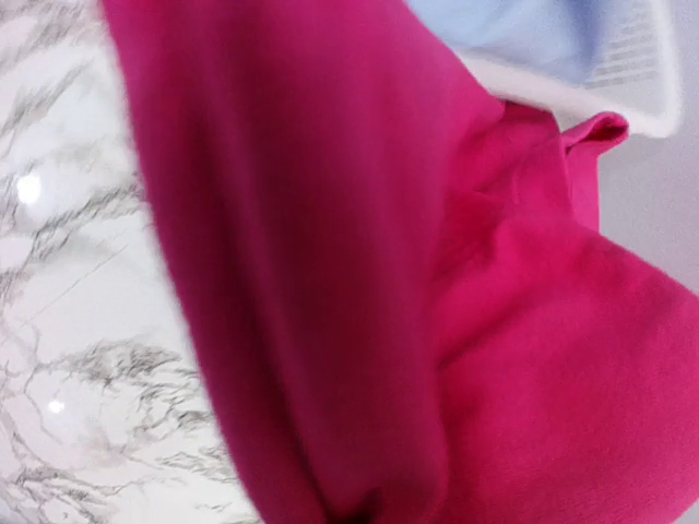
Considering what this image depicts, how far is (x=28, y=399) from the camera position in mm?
227

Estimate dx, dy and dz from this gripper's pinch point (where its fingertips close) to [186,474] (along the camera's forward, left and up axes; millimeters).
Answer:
(165, 129, -126)

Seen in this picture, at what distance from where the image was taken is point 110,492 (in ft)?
0.817

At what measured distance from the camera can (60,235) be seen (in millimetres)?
220

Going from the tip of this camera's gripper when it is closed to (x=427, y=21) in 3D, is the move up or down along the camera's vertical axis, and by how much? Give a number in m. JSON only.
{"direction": "up", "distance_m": 0.159}

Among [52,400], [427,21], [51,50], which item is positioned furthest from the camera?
[52,400]

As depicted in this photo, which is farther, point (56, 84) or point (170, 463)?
point (170, 463)

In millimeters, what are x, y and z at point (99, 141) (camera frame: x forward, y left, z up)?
(218, 169, 83)

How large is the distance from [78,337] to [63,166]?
127 mm

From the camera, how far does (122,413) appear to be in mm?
244

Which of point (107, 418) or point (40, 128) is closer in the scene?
point (40, 128)

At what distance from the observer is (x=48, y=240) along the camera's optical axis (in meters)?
0.219

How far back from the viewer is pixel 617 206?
0.244 m

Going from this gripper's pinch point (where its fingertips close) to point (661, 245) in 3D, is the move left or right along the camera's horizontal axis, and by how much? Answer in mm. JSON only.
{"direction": "right", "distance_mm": 240}

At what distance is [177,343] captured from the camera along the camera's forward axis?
24.5cm

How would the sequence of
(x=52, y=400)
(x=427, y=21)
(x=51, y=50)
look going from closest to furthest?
(x=427, y=21)
(x=51, y=50)
(x=52, y=400)

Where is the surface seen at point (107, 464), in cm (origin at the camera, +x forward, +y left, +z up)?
(24.6, 19.9, -17.5)

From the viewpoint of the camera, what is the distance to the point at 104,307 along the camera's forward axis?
23.3 cm

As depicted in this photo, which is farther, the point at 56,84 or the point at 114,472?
the point at 114,472

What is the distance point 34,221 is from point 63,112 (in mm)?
83

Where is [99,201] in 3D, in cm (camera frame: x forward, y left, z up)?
(22.3, 16.8, 4.0)

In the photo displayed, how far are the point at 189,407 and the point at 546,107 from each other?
302 mm

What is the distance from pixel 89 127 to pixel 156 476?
28.0 centimetres

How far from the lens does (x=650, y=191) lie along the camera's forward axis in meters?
0.217

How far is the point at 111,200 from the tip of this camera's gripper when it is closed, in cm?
22.6

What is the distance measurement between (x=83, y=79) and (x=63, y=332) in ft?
0.621
